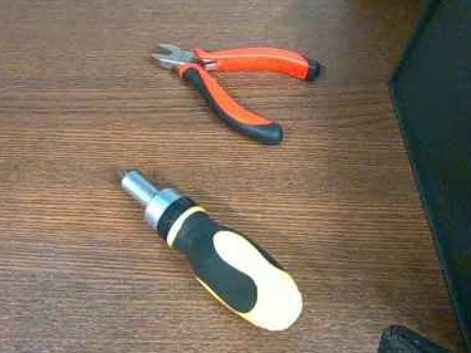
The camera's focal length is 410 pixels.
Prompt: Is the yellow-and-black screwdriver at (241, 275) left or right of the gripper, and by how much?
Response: Right 2.3 cm

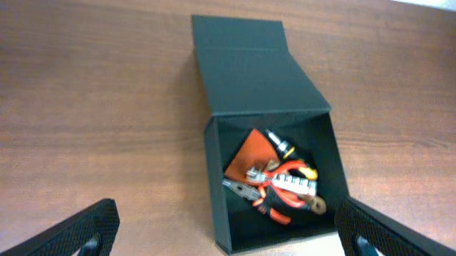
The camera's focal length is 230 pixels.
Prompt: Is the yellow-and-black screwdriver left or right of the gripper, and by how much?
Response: Right 10.1 cm

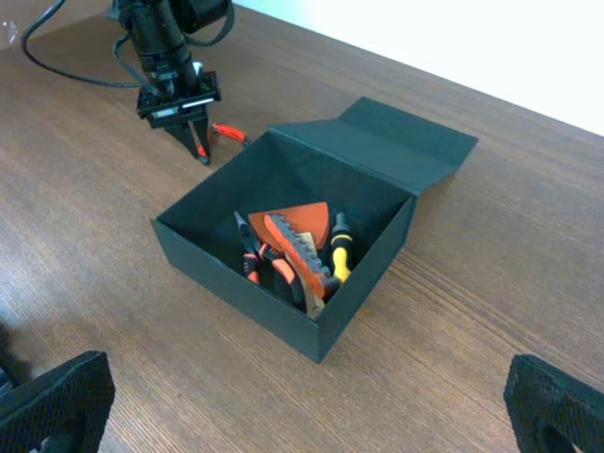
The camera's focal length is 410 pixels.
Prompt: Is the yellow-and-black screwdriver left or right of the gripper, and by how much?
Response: Right 3.5 cm

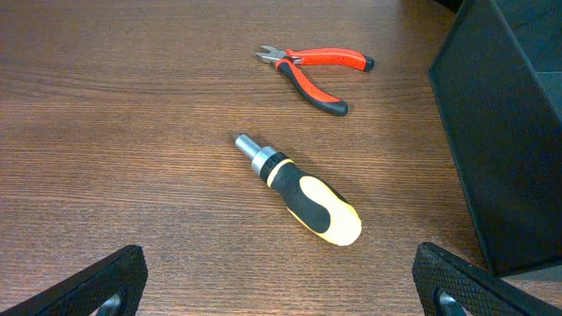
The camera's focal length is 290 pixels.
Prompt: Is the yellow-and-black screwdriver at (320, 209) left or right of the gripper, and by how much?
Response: Right 2.4 cm

